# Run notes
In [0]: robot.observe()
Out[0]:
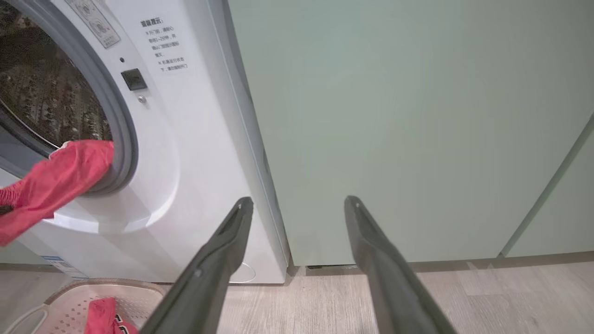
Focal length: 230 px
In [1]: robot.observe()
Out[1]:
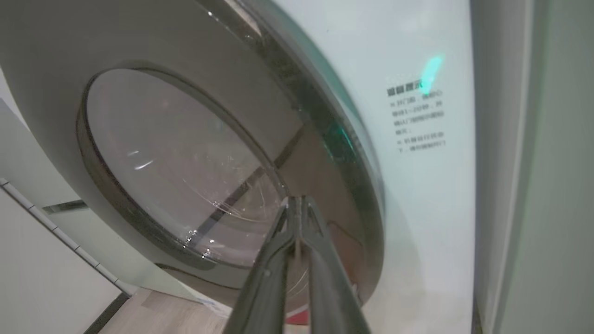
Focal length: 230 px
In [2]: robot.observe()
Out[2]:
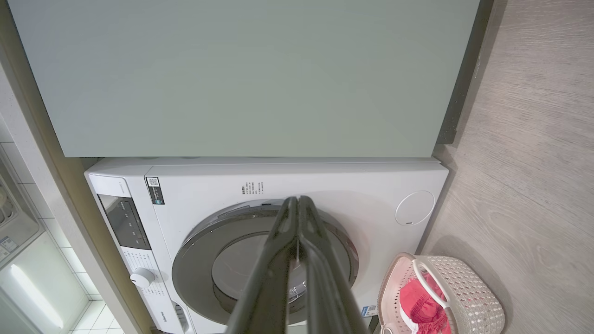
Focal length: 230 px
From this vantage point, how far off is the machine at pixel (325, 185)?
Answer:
Approximately 54.4 centimetres.
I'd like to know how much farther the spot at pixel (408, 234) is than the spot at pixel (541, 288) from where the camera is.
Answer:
27.6 centimetres more distance.
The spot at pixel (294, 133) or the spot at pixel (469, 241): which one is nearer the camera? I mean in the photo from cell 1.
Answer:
the spot at pixel (294, 133)
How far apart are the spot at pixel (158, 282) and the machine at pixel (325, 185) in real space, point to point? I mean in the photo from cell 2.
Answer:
Straight line: 55.2 centimetres.
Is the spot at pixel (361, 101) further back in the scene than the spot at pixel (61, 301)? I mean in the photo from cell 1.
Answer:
nope
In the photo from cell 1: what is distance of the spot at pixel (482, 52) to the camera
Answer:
Looks like 12.8 centimetres.
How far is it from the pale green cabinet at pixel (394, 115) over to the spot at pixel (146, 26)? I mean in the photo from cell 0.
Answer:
Just about 28.1 centimetres.
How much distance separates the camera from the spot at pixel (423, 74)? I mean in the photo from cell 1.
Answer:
13.7 centimetres from the camera.
